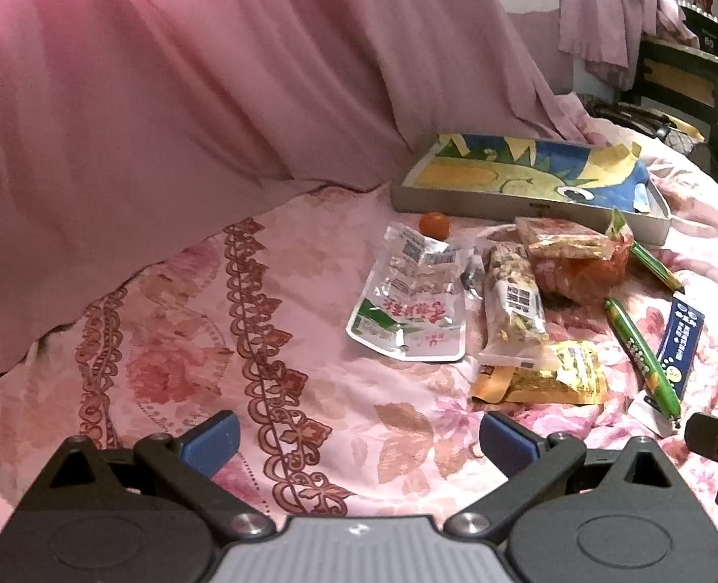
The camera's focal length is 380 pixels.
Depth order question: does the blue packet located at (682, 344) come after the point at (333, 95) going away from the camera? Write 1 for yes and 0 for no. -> 0
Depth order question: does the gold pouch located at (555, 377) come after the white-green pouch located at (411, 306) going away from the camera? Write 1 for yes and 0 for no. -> 0
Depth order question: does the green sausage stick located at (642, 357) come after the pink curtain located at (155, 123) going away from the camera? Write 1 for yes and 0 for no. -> 0
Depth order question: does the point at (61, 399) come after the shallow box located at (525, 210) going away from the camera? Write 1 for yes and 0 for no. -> 0
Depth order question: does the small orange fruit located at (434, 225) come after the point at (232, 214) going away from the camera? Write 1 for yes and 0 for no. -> 0
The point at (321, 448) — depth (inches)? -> Approximately 9.0 inches.
